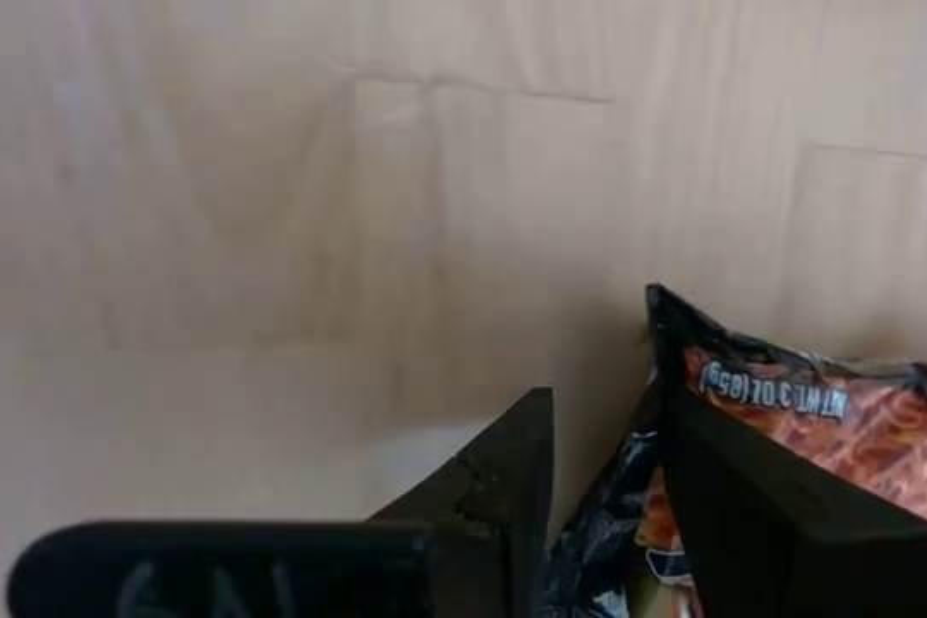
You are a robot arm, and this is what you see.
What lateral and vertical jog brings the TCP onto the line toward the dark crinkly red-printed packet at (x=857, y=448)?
Adjust 52 mm right and 9 mm down.
